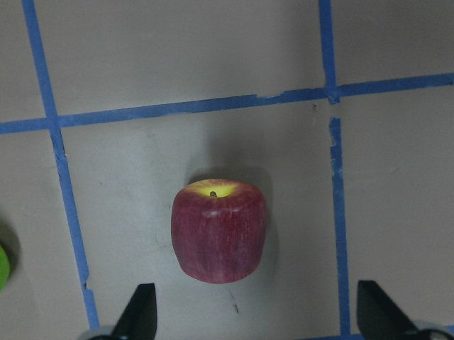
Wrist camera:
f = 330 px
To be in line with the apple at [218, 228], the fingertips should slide 2.0 cm left.
